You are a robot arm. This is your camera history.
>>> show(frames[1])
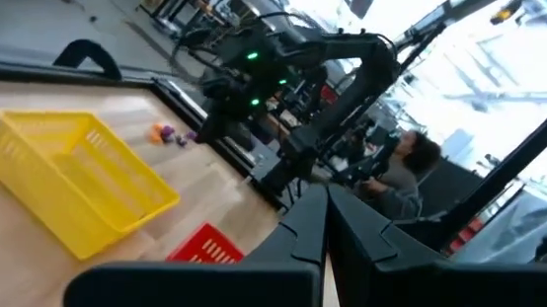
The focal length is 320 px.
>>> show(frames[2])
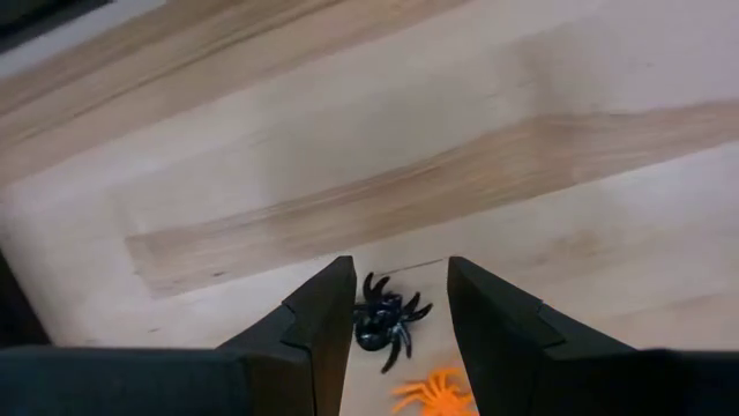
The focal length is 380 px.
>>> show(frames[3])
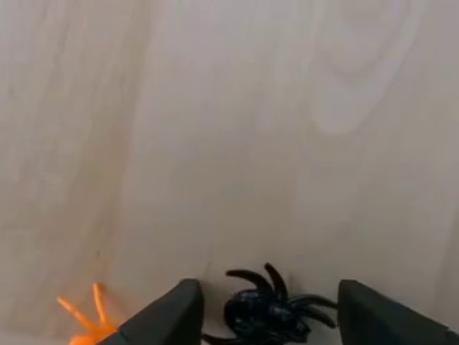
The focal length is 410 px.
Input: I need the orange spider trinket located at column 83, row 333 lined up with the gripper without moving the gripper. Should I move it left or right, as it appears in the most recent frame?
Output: Right
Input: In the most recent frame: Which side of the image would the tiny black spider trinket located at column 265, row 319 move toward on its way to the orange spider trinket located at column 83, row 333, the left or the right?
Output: Left
